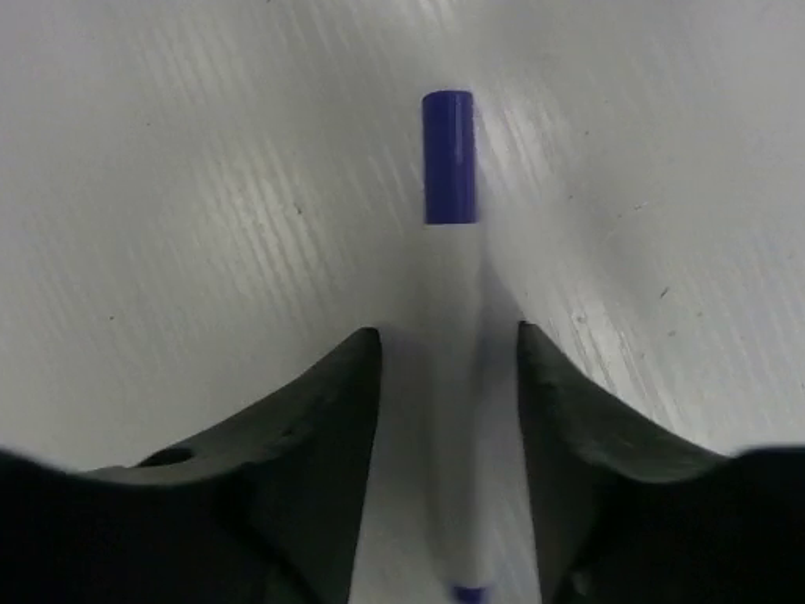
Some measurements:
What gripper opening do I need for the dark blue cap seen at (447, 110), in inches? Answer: I'd estimate 0.5 inches.
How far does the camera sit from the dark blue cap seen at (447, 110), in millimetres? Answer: Depth: 142 millimetres.
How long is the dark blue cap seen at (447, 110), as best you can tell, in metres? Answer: Somewhere around 0.030 metres.
